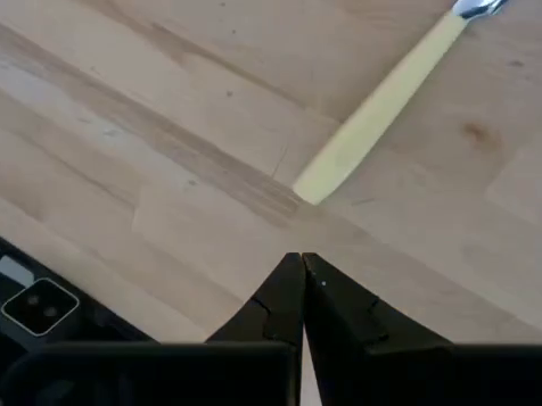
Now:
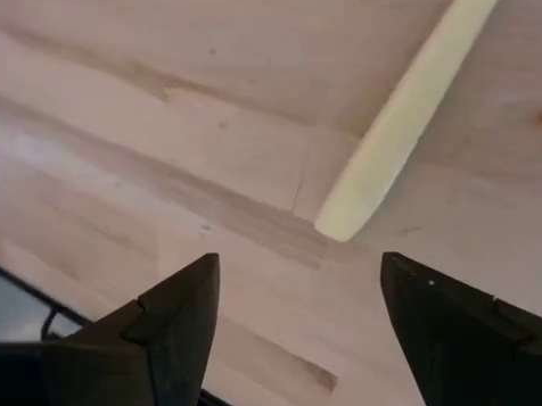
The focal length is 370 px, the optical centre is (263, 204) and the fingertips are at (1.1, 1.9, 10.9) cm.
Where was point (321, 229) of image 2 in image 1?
[298, 192]
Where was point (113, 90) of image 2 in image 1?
[130, 44]
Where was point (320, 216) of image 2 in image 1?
[297, 182]
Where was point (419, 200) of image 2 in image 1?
[376, 178]
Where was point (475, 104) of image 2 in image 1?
[428, 111]
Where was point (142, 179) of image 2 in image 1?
[139, 130]
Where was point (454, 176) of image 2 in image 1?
[405, 163]
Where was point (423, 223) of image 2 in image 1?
[376, 196]
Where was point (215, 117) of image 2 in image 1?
[224, 87]
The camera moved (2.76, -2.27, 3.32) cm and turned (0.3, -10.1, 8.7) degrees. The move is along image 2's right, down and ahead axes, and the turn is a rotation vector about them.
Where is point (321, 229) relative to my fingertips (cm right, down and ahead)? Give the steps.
Same point in image 1: (298, 192)
Lens distortion: small
With the camera's turn undone = (298, 192) rotated by (-0.3, 10.1, -8.7) degrees = (363, 183)
Disparity in y = 183 - 229 = -46 px
Pixels from centre = 183 - 204 = -21 px
Depth = (focal length * move down - pixels from centre * move ahead) / disparity = (370 * (-2.27) - (-21) * 3.32) / (-46) = (-839.9 - (-69.72)) / (-46) = -770.18 / (-46) = 16.7 cm
Right of the camera = (x - centre x) * depth / focal length = (321 - 263) * 16.7 / 370 = 2.6 cm
Down from the camera = (y - centre y) * depth / focal length = (229 - 204) * 16.7 / 370 = 1.1 cm
From the fingertips = (right, down, depth) - fingertips = (2.6, 1.1, 16.7) - (1.1, 1.9, 10.9) = (1.5, -0.8, 5.8) cm
Between the fingers? no
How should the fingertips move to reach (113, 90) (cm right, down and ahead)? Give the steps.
Same point in image 1: (130, 44)
Lens distortion: small
With the camera's turn undone = (130, 44) rotated by (-0.3, 10.1, -8.7) degrees = (179, 70)
Disparity in x = 179 - 113 = 66 px
Pixels from centre = 179 - 263 = -84 px
Depth = (focal length * move right - pixels from centre * move ahead) / disparity = (370 * 2.76 - (-84) * 3.32) / 66 = (1021.2 - (-278.88)) / 66 = 1300.08 / 66 = 19.7 cm
Right of the camera = (x - centre x) * depth / focal length = (113 - 263) * 19.7 / 370 = -8.0 cm
Down from the camera = (y - centre y) * depth / focal length = (90 - 204) * 19.7 / 370 = -6.1 cm
From the fingertips = (right, down, depth) - fingertips = (-8.0, -6.1, 19.7) - (1.1, 1.9, 10.9) = (-9.1, -8.0, 8.8) cm
Between the fingers? no
